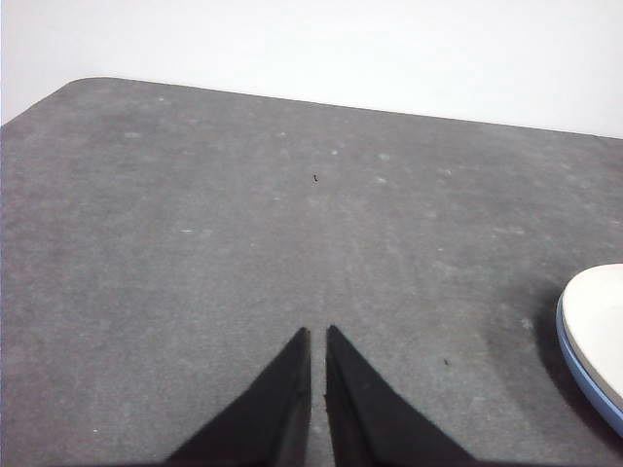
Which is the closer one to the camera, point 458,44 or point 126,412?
point 126,412

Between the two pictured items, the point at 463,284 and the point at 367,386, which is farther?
the point at 463,284

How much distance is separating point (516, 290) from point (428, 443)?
321mm

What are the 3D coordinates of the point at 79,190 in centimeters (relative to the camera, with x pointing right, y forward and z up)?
(-21.4, 39.7, 3.9)

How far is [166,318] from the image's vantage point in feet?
0.93

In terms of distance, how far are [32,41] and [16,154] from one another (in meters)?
0.31

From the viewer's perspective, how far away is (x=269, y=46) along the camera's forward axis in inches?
26.12

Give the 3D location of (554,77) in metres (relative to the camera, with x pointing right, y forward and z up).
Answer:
(0.380, 0.717, 0.253)

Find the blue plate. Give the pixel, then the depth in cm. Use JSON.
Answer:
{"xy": [583, 383], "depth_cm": 25.8}

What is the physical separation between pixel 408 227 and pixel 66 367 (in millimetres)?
296

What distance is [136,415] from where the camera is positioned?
22.4cm

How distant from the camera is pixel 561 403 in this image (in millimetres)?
267

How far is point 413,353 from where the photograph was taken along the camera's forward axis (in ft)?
0.93

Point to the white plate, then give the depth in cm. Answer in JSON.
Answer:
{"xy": [602, 325], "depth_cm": 30.3}

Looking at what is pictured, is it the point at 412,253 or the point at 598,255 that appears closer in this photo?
the point at 412,253

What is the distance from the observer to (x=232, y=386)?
246 millimetres

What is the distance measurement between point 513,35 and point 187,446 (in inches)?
29.92

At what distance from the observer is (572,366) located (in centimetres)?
26.8

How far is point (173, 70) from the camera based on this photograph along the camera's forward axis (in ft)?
2.22
